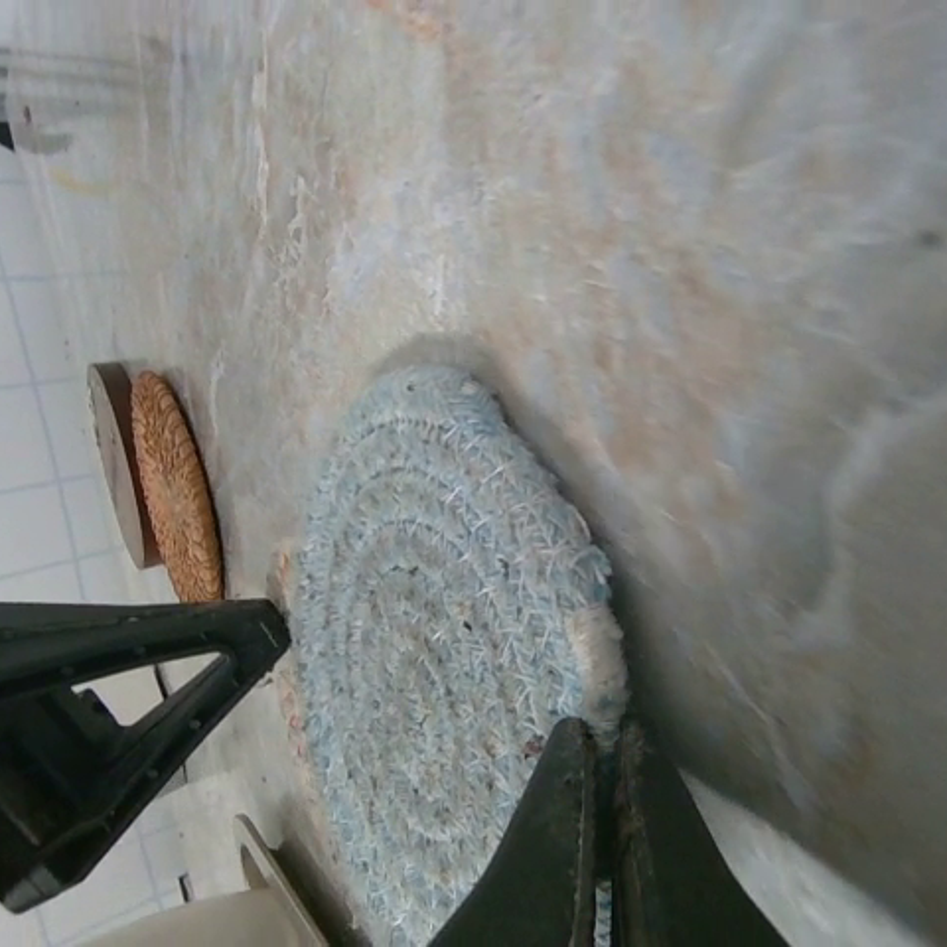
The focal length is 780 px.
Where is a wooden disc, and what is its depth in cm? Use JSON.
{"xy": [105, 379], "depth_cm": 37.4}
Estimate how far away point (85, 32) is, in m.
0.293
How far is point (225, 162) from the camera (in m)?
0.191
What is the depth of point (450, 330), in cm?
12.1
